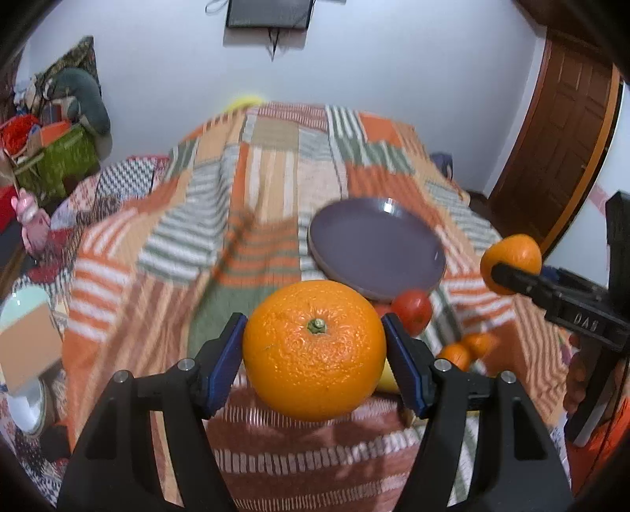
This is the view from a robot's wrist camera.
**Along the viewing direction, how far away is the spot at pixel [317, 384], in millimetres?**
Depth: 77 millimetres.

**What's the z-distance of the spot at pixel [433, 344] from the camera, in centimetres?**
That's 22.3 centimetres.

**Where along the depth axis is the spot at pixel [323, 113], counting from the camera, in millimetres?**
Approximately 576 millimetres.

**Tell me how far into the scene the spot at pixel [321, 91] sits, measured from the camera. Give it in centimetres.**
It's 110.5 centimetres away.

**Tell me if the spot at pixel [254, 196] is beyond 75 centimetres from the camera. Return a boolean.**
false

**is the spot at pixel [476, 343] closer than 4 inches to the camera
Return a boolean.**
false

